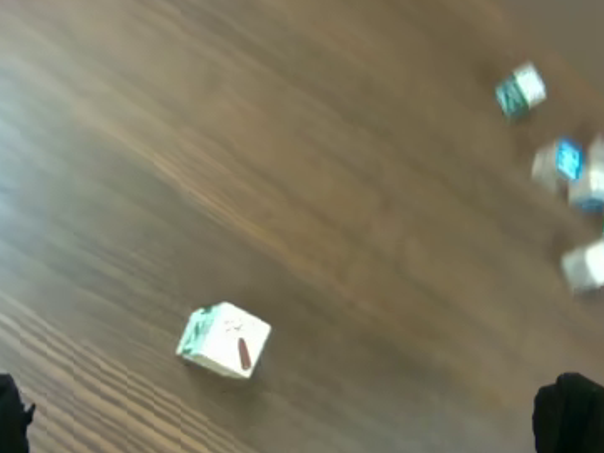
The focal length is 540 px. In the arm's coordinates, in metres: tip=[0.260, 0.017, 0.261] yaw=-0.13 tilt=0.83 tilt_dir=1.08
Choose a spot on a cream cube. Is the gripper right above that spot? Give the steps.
Cream cube: at (226, 335)
Going straight down, the gripper lands at: (129, 389)
Error right in the image ≈ 0.038 m
Error up in the image ≈ 0.028 m
Image right, in the arm's axes = (cos(yaw), sin(yaw)) = (cos(-0.13), sin(-0.13)) = (0.992, -0.130)
Image up, in the arm's axes = (-sin(yaw), cos(yaw)) = (0.130, 0.992)
Move = error right × image right + error up × image up = 0.038 × (0.992, -0.130) + 0.028 × (0.130, 0.992) = (0.041, 0.023) m
Target = tip + move = (0.260, 0.017) + (0.041, 0.023) = (0.301, 0.040) m
Length of the move = √(0.041² + 0.023²) = 0.047 m
Lined up (within 0.02 m)? 0.047 ≥ 0.02, so no
